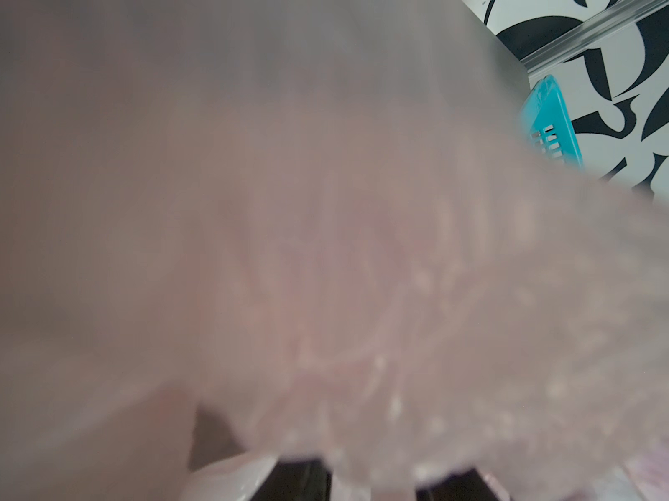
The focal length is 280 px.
the spot at (422, 462) range from camera: 8.0 centimetres
farther item, the spot at (414, 389) vs the spot at (634, 72): the spot at (634, 72)
depth to the spot at (507, 37): 51.2 centimetres
camera range to the spot at (293, 464): 6.5 centimetres
the spot at (489, 21) distance from lens: 47.4 centimetres
the spot at (435, 440) depth value: 6.6 centimetres
3D distance between the spot at (435, 440) and the spot at (489, 21): 65.3 centimetres
